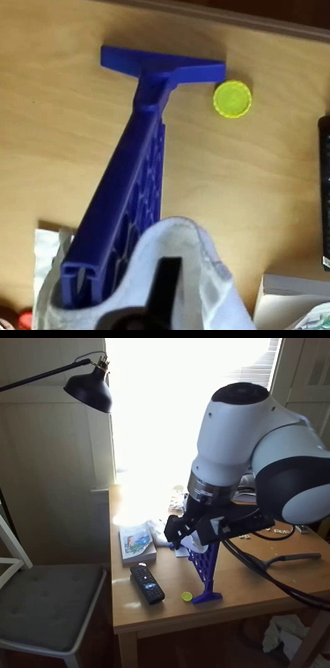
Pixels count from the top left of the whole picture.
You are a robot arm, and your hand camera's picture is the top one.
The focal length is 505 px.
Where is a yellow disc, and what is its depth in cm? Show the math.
Pixel: (232, 99)
Opposite edges: (212, 99), (252, 99)
Apparent size = 252 - 212 = 40 px
True size ~ 3.4 cm
Distance = focal length * true size / apparent size = 505 * 3.4 / 40 = 42.9 cm
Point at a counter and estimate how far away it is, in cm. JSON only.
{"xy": [10, 167], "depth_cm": 47.9}
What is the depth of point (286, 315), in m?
0.54
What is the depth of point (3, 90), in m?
0.43
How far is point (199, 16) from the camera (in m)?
0.40
